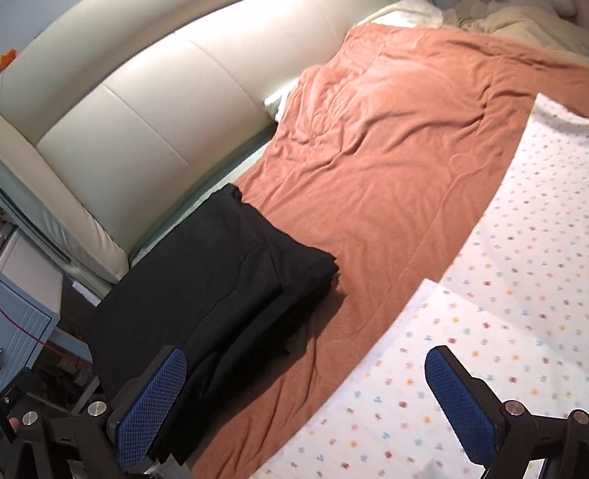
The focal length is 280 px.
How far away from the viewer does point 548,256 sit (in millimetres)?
246

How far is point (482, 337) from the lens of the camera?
23.3 centimetres

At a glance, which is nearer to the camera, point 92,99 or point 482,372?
point 482,372

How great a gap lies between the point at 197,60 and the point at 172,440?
0.682 meters

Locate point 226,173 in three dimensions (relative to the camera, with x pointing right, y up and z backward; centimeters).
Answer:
(-16.1, 15.8, -66.0)

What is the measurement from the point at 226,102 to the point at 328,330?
53.0 cm

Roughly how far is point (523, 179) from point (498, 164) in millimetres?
43

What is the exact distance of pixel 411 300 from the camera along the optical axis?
29.3 centimetres

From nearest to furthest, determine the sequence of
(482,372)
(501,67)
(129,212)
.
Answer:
(482,372) → (501,67) → (129,212)

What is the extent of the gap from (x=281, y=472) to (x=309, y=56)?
2.745 ft

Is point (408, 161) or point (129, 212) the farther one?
point (129, 212)

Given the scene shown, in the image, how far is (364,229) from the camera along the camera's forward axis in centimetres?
38.4

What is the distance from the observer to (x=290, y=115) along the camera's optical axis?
1.776ft

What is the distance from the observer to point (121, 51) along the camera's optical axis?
0.450 m

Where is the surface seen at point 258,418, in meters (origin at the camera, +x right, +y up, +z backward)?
(-0.039, -0.189, -0.264)

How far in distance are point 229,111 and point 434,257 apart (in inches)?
20.52

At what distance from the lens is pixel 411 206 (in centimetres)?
36.7

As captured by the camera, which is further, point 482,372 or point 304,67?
point 304,67

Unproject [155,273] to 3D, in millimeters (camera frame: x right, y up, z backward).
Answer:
(-200, -45, -379)

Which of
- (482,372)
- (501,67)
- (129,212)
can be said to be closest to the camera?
(482,372)

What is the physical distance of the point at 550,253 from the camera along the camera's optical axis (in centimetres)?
24.5

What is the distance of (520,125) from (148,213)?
71.4cm

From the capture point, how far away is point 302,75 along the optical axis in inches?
24.66
